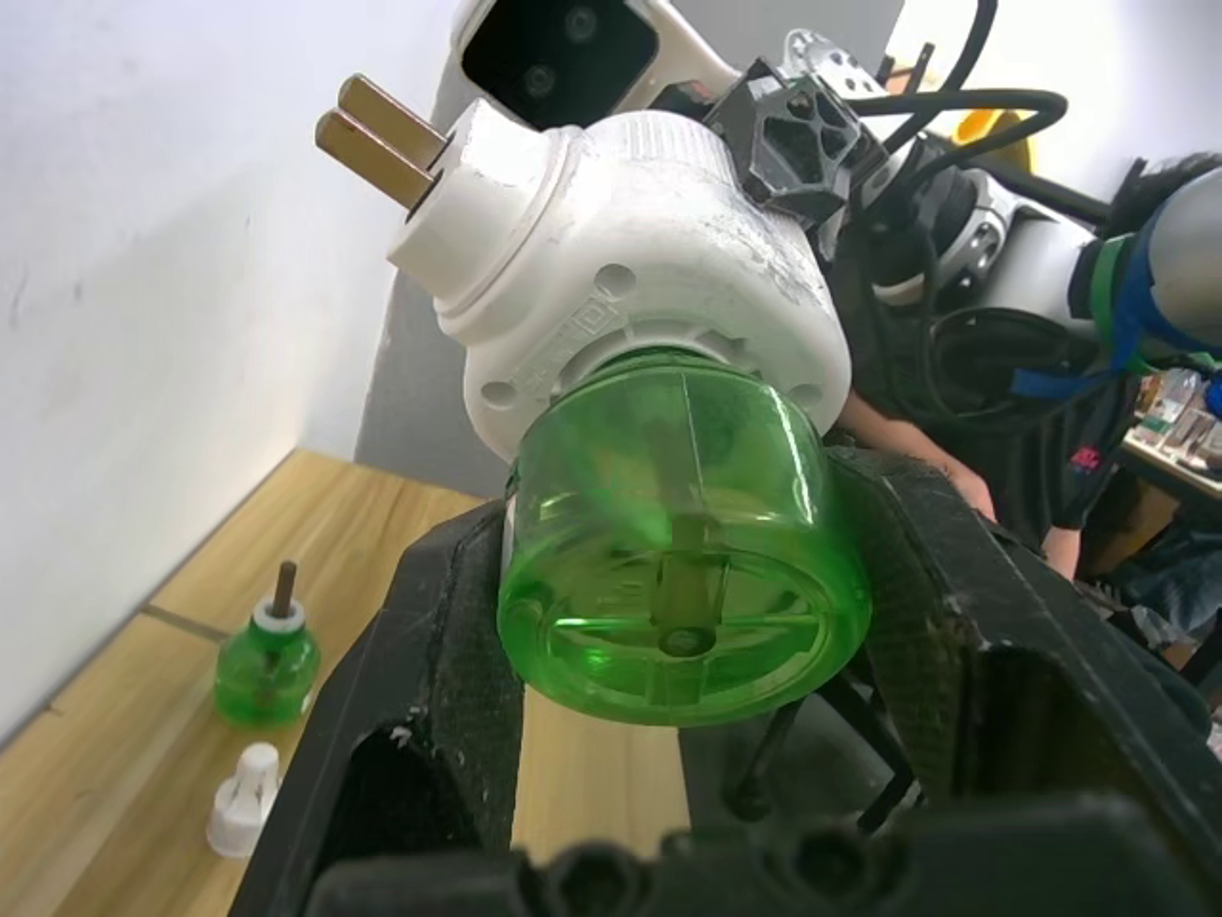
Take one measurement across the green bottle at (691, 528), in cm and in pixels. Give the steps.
True size ≈ 4.8 cm
Edge pixels: (674, 724), (707, 361)
Apparent size = sqrt((707 - 674)^2 + (724 - 361)^2) = 364 px
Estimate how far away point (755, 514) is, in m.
0.079
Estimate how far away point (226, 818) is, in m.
0.287
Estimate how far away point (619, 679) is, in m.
0.093
